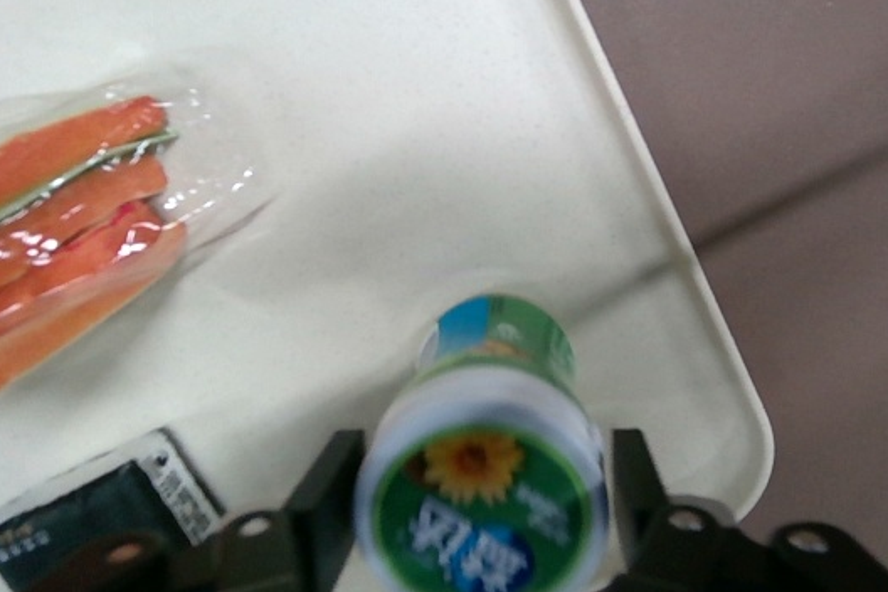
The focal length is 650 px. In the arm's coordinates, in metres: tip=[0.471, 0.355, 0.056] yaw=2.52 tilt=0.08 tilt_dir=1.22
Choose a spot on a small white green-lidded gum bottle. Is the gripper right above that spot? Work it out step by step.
Small white green-lidded gum bottle: pixel (485, 486)
Going straight down, the gripper lands at: (493, 452)
Offset right in the image ≈ -0.001 m
Offset up in the image ≈ 0.004 m
Image right, in the arm's axes = (cos(yaw), sin(yaw)) = (cos(2.52), sin(2.52)) = (-0.813, 0.582)
Image up, in the arm's axes = (-sin(yaw), cos(yaw)) = (-0.582, -0.813)
Move = offset right · image right + offset up · image up = -0.001 · (-0.813, 0.582) + 0.004 · (-0.582, -0.813) = (-0.002, -0.004) m
Goal = tip + move = (0.471, 0.355) + (-0.002, -0.004) = (0.469, 0.351) m
Distance to move = √((-0.002)² + (-0.004)²) = 0.004 m
Lined up (within 0.02 m)? 0.004 < 0.02, so yes
